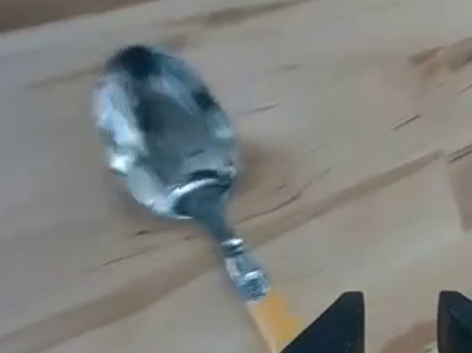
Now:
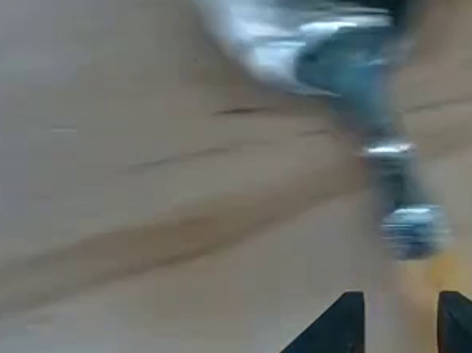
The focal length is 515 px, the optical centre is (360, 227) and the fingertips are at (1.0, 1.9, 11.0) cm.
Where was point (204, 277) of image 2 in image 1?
[131, 329]
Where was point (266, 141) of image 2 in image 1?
[160, 246]
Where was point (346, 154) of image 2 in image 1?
[207, 247]
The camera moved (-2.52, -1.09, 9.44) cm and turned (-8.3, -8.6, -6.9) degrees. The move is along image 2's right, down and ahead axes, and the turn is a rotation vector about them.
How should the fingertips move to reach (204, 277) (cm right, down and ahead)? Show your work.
Match in image 1: (131, 329)
Lens distortion: small
Without the rotation = (131, 329) rotated by (8.3, 8.6, 6.9) degrees = (215, 228)
Parallax in y = 228 - 277 = -49 px
Pixels from centre = 228 - 227 = 1 px
Depth = (focal length * move down - pixels from centre * move ahead) / parallax = (515 * (-1.09) - 1 * 9.44) / (-49) = (-561.35 - 9.44) / (-49) = -570.79 / (-49) = 11.6 cm
Right of the camera = (x - centre x) * depth / focal length = (204 - 360) * 11.6 / 515 = -3.5 cm
Down from the camera = (y - centre y) * depth / focal length = (277 - 227) * 11.6 / 515 = 1.1 cm
From the fingertips = (right, down, depth) - fingertips = (-3.5, 1.1, 11.6) - (1.0, 1.9, 11.0) = (-4.5, -0.8, 0.6) cm
Between the fingers? maybe
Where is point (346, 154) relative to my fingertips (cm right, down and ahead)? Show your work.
Match in image 1: (207, 247)
Lens distortion: small
Without the rotation = (207, 247) rotated by (8.3, 8.6, 6.9) degrees = (290, 159)
Parallax in x = 290 - 346 = -56 px
Pixels from centre = 290 - 360 = -70 px
Depth = (focal length * move right - pixels from centre * move ahead) / parallax = (515 * (-2.52) - (-70) * 9.44) / (-56) = (-1297.8 - (-660.8)) / (-56) = -637 / (-56) = 11.4 cm
Right of the camera = (x - centre x) * depth / focal length = (346 - 360) * 11.4 / 515 = -0.3 cm
Down from the camera = (y - centre y) * depth / focal length = (154 - 227) * 11.4 / 515 = -1.6 cm
From the fingertips = (right, down, depth) - fingertips = (-0.3, -1.6, 11.4) - (1.0, 1.9, 11.0) = (-1.3, -3.5, 0.4) cm
Between the fingers? no
